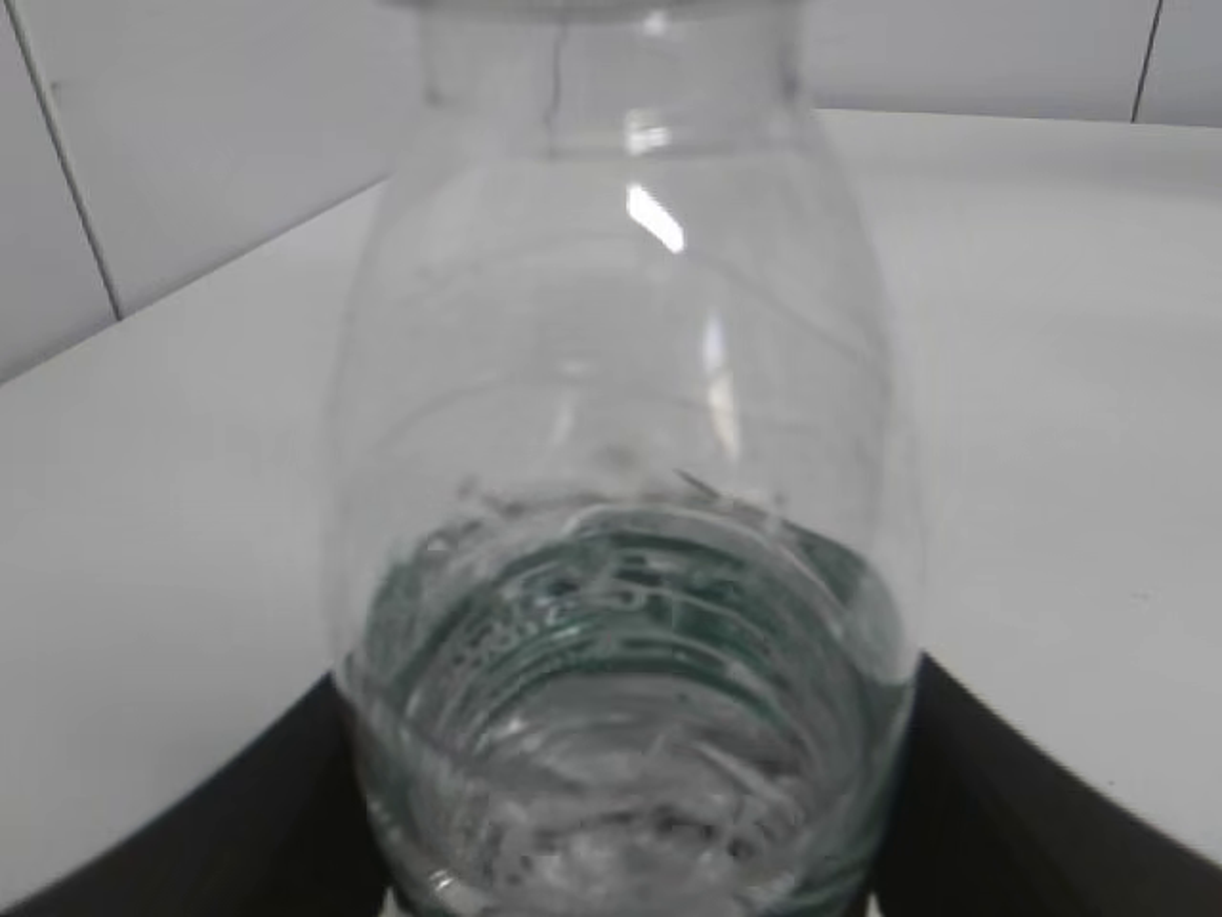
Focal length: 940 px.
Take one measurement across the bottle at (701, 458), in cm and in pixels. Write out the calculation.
Real span ≈ 17.8 cm
Endpoints: (333, 458), (907, 458)
Span in the image = 907 - 333 = 574 px
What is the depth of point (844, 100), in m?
0.658
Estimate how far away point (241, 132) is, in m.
0.445
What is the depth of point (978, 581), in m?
0.234
